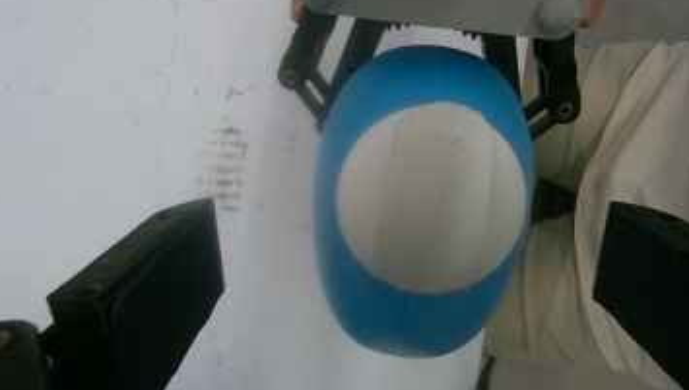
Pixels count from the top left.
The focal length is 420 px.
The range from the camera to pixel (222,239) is 36.9 centimetres.
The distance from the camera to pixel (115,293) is 6.5 centimetres.
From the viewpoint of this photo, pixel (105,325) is 6.3 centimetres away.
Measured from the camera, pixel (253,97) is 36.3 centimetres away.
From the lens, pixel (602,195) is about 43.2 centimetres away.
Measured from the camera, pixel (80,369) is 6.4 centimetres away.
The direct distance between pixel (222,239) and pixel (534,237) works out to 37.2 centimetres.
